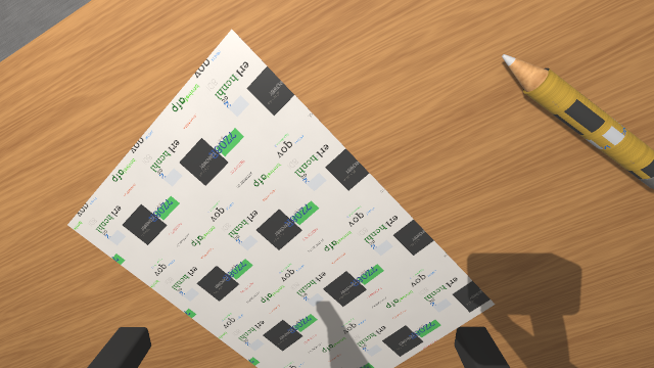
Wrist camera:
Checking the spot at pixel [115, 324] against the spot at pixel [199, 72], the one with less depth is the spot at pixel [199, 72].
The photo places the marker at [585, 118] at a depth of 0.207 meters.
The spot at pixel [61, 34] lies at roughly 0.219 meters from the camera.
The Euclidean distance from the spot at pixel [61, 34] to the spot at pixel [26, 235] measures 0.171 meters.
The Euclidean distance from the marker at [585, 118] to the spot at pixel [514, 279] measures 0.137 meters.
